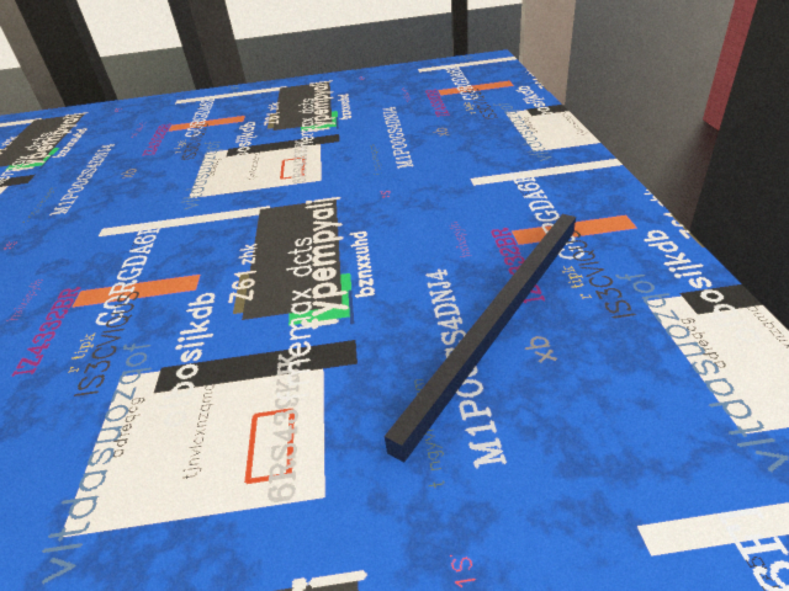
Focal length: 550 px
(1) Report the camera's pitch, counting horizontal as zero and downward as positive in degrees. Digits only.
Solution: 39
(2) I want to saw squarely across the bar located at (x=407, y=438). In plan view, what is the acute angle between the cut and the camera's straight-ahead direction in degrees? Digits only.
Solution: 56
